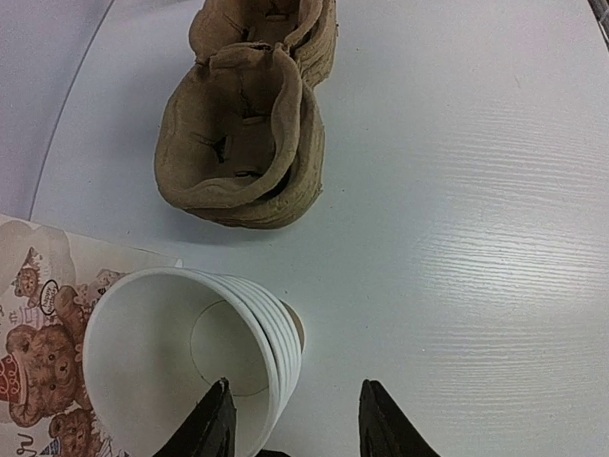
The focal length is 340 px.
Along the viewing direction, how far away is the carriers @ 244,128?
9.4 inches.
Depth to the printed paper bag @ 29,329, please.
5.2 inches.
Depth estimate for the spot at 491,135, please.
10.4 inches.
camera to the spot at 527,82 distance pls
10.5 inches.
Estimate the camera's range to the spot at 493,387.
8.9 inches.
